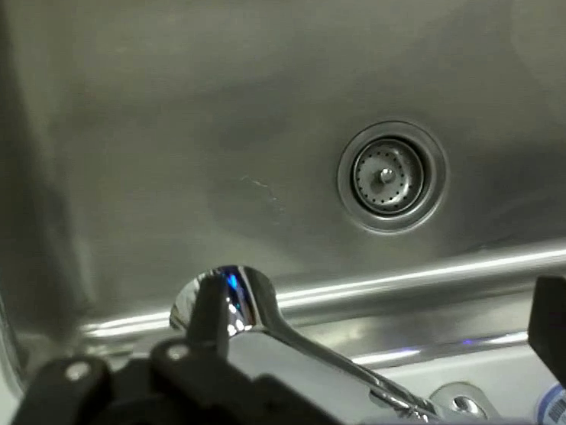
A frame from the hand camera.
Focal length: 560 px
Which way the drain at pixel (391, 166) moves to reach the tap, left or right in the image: left.
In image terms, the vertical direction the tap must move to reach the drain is up.
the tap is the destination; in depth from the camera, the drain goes closer
